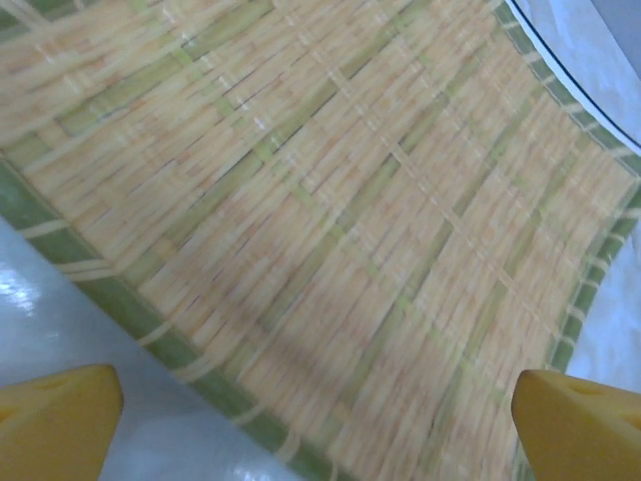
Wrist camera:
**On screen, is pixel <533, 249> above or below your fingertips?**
Above.

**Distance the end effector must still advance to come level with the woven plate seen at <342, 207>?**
About 2.1 in.

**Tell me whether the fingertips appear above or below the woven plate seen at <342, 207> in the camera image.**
Below.

